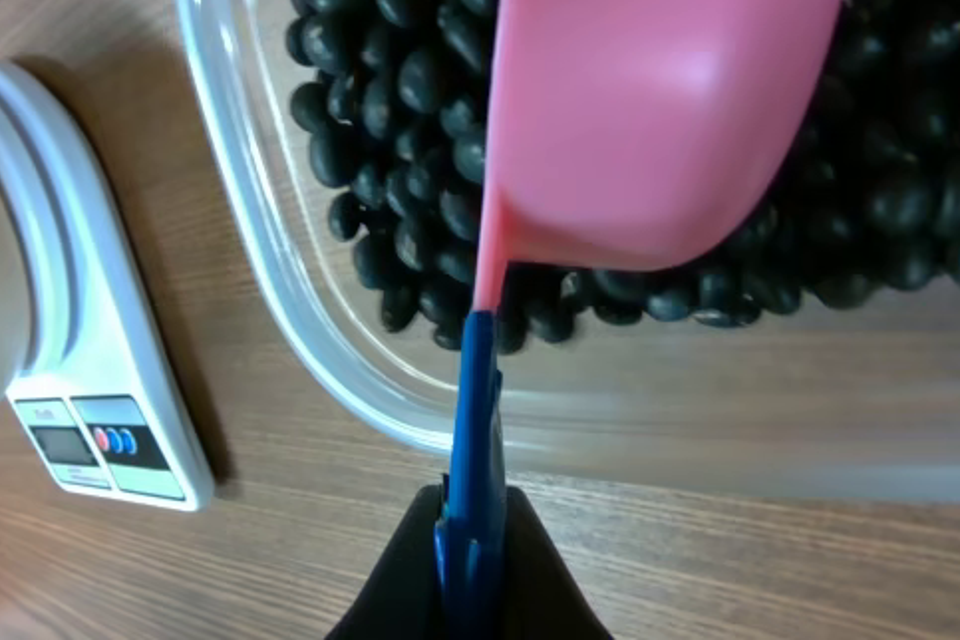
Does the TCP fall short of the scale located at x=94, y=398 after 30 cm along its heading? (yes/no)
no

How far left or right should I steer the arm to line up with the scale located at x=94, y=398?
17.6 cm to the left

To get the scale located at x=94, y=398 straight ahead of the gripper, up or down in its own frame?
down

